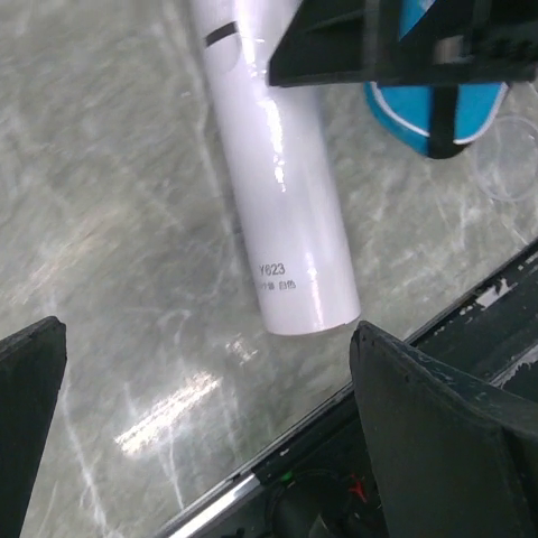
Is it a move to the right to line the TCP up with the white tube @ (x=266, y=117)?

Yes

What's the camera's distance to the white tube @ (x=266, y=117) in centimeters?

Roughly 25.5 cm

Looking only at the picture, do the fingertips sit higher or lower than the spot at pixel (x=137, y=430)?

Higher

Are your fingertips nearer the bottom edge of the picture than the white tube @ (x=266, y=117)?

Yes

